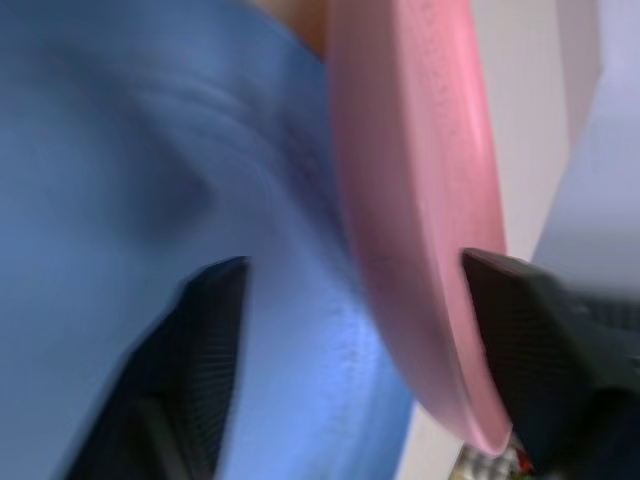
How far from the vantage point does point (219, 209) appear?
0.383 feet

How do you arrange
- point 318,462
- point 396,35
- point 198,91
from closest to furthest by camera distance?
point 396,35
point 198,91
point 318,462

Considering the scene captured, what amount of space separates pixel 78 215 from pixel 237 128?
0.164ft

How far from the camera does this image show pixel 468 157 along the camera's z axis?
8.04 inches

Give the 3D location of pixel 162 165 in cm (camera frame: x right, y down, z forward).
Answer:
(-3.9, -1.9, 10.2)

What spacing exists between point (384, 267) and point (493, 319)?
0.089 feet

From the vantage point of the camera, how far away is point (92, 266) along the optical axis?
0.091 m

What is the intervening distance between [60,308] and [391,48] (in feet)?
0.287

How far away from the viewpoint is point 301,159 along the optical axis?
0.136 metres

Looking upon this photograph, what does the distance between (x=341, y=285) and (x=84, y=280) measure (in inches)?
3.77

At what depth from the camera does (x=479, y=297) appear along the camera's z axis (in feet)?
0.304

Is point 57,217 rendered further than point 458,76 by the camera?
No

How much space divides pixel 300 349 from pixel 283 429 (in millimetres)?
28

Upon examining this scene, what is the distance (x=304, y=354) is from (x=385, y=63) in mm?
107

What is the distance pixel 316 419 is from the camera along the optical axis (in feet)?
0.500

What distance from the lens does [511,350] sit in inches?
3.11

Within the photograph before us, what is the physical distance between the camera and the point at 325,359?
15.6cm

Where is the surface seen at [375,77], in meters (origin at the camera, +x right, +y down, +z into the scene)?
(0.011, -0.030, 0.073)

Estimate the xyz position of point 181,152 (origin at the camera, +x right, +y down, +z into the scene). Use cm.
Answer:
(-3.6, -2.3, 10.5)

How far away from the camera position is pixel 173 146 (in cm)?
10.3

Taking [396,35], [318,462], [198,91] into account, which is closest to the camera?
[396,35]

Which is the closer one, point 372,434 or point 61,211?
point 61,211

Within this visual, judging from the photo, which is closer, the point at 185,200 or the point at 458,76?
the point at 185,200
